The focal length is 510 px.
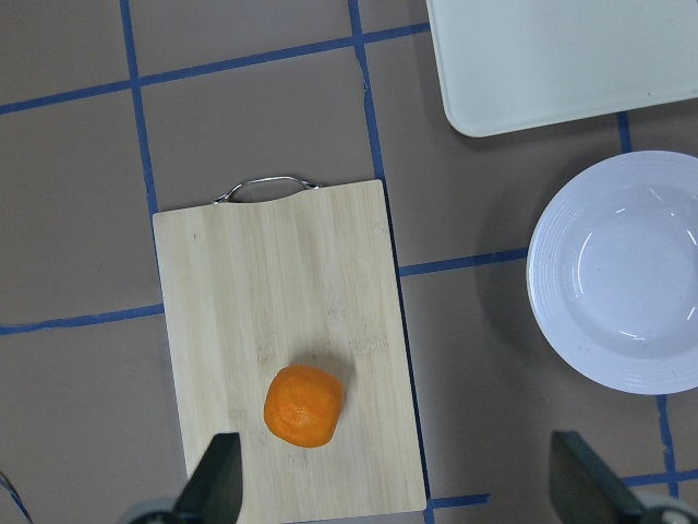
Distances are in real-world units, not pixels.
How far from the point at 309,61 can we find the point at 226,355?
0.314 metres

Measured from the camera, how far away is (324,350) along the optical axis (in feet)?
1.686

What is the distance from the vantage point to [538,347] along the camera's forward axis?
0.504 meters

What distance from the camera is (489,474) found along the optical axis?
50.9cm

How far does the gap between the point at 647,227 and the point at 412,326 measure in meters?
0.244

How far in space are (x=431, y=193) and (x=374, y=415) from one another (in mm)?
231

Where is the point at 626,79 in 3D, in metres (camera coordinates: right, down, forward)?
(0.266, -0.179, 0.489)

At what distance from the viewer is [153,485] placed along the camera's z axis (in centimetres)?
54.1

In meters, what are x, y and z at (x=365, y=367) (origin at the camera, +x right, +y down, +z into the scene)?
(0.014, 0.104, 0.511)

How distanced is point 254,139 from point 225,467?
43.9cm

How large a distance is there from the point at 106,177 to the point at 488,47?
41.7 centimetres

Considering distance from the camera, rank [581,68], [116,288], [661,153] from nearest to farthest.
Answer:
1. [661,153]
2. [581,68]
3. [116,288]

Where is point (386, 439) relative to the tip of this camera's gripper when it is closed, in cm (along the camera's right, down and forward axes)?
(2.3, 11.9, 34.9)

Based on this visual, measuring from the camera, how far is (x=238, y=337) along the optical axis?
0.522 meters

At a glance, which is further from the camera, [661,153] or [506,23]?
[506,23]

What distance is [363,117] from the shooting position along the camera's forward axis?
0.514 metres

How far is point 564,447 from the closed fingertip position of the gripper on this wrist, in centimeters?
5.1

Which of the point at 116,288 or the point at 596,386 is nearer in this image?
the point at 596,386

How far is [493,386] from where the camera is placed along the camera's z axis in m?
0.508

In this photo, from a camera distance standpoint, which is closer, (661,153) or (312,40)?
(661,153)

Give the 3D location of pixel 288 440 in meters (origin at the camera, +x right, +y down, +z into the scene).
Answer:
(-0.057, 0.159, 0.455)

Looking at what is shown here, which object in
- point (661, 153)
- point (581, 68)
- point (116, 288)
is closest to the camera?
point (661, 153)

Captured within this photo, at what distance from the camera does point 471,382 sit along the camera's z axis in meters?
0.510

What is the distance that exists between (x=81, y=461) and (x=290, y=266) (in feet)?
1.034

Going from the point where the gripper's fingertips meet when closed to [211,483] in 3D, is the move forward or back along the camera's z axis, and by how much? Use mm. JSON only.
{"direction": "back", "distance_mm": 40}

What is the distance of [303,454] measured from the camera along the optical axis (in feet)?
1.697

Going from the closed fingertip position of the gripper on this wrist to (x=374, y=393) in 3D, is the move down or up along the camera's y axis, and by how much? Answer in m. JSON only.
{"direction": "down", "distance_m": 0.073}
